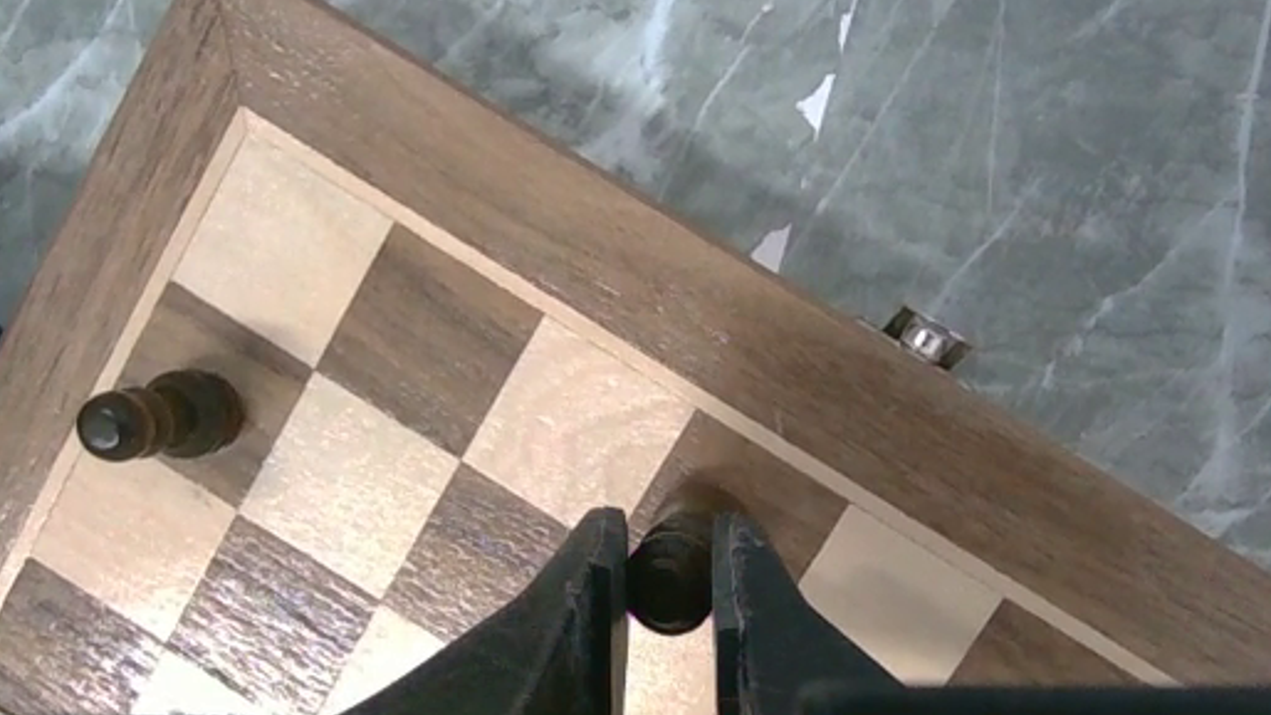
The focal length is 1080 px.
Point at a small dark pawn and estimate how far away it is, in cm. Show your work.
Location: (171, 416)
Edge pixels: (77, 418), (242, 412)
Size in the image = √((242 − 77)² + (418 − 412)²) = 165 px
Real size ≈ 2.8 cm
Depth = focal length × real size ÷ size in the image = 1080 × 2.8 ÷ 165 = 18.3 cm
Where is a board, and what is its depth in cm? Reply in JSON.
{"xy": [505, 355], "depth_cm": 18.6}
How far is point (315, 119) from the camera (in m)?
0.184
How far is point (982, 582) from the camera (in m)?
0.182
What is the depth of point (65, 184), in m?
0.216
